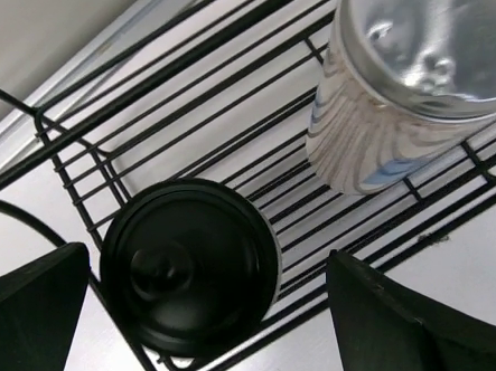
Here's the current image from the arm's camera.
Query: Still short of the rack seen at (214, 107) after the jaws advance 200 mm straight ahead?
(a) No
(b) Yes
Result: (b) Yes
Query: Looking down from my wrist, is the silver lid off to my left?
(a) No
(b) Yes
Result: (a) No
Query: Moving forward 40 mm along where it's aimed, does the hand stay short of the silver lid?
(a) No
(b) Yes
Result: (a) No
